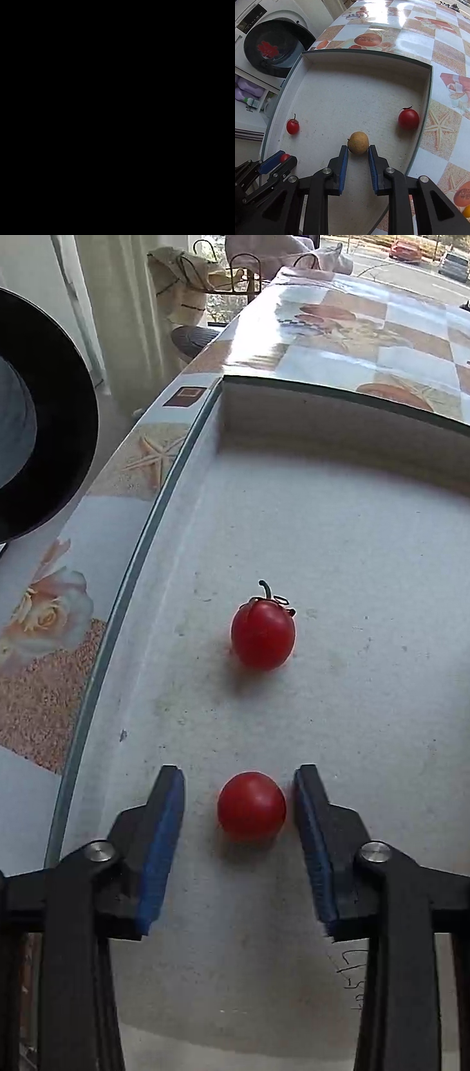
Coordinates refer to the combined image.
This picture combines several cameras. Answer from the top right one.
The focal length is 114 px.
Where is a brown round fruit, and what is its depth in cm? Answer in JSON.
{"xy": [358, 142], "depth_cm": 11.2}
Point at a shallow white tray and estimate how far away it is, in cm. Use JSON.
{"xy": [360, 58], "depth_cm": 13.9}
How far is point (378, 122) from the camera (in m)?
0.134
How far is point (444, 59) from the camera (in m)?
0.123
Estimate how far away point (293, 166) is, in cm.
14.5
